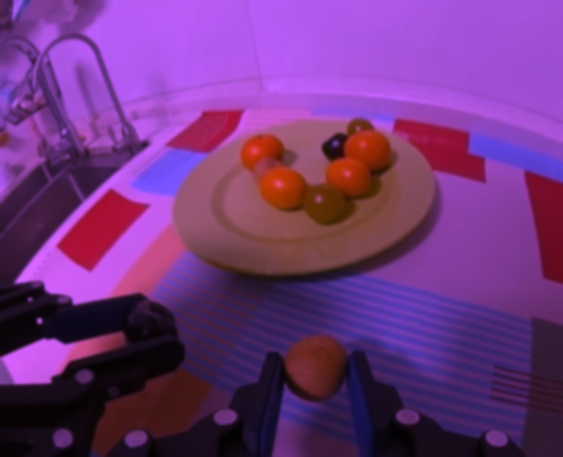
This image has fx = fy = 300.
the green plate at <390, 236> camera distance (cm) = 18
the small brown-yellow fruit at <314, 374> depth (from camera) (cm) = 10
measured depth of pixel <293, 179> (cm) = 22
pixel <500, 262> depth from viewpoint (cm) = 17
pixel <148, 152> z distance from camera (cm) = 43
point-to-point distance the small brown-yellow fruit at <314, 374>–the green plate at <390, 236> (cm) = 11
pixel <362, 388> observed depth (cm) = 8
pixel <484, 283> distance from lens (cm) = 16
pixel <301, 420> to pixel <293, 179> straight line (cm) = 16
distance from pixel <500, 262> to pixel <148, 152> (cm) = 46
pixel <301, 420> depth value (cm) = 12
